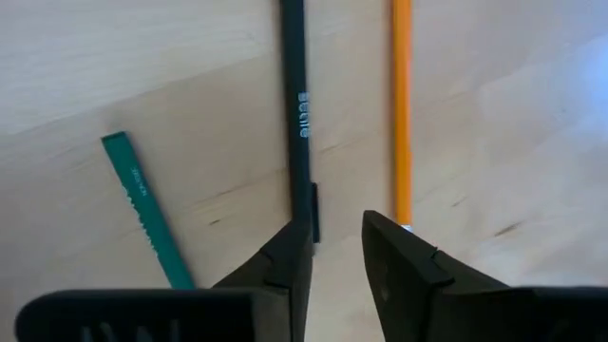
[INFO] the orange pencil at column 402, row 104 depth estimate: 14.8 centimeters.
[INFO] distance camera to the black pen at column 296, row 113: 12.9 centimeters.
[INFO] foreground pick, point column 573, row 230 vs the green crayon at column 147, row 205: The green crayon at column 147, row 205.
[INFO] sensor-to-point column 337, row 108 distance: 13.7 centimeters.
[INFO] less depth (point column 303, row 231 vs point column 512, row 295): Point column 512, row 295.
